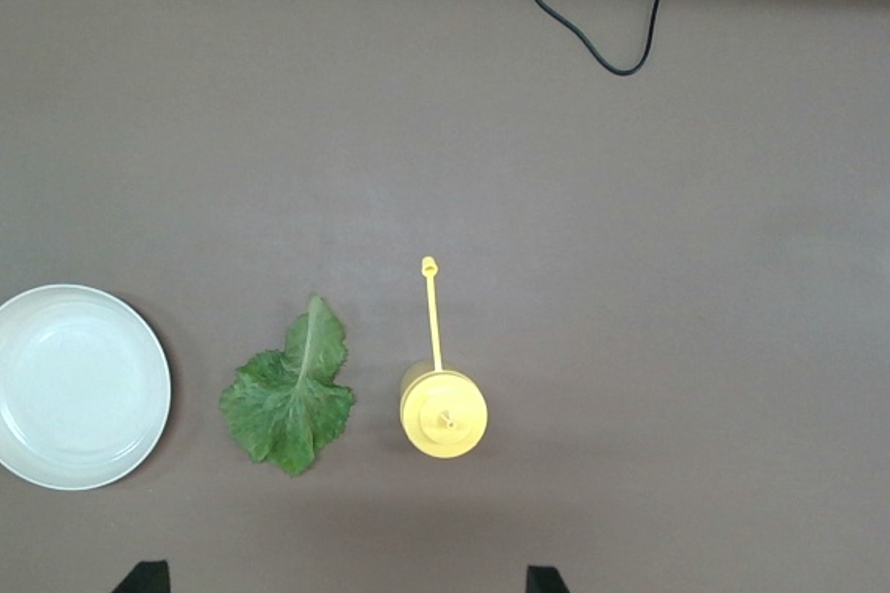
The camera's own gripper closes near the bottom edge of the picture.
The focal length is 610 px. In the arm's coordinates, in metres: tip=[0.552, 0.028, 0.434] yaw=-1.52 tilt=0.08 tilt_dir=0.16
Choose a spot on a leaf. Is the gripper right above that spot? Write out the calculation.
Leaf: at (283, 406)
Spot straight below the gripper: (382, 406)
Error right in the image ≈ -0.094 m
Error up in the image ≈ 0.004 m
Image right, in the arm's axes = (cos(yaw), sin(yaw)) = (cos(-1.52), sin(-1.52)) = (0.051, -0.999)
Image up, in the arm's axes = (-sin(yaw), cos(yaw)) = (0.999, 0.051)
Move = error right × image right + error up × image up = -0.094 × (0.051, -0.999) + 0.004 × (0.999, 0.051) = (-0.001, 0.094) m
Goal = tip + move = (0.552, 0.028) + (-0.001, 0.094) = (0.551, 0.122) m
Length of the move = √((-0.001)² + 0.094²) = 0.094 m
Lined up (within 0.02 m)? 0.094 ≥ 0.02, so no
